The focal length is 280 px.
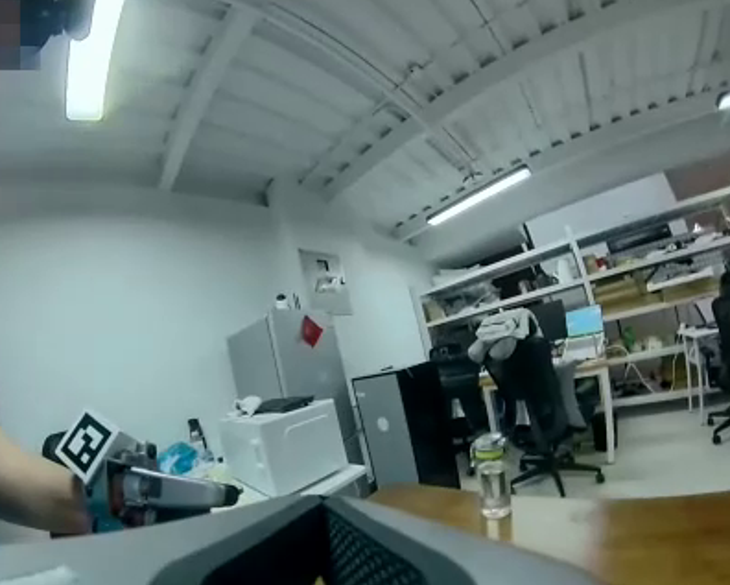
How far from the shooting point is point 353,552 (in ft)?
0.212

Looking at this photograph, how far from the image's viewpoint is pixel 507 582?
1.55 inches

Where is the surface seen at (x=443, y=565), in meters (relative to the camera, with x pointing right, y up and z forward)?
(0.021, -0.063, 0.046)

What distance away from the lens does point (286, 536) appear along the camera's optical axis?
0.204 ft

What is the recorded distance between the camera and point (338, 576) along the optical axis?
6.8cm

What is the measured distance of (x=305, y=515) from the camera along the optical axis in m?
0.072

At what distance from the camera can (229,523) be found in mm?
59

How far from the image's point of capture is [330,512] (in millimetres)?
78

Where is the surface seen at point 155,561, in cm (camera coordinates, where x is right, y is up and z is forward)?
(-4.9, -6.1, 3.4)

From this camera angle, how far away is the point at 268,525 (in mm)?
61

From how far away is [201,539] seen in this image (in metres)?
0.048
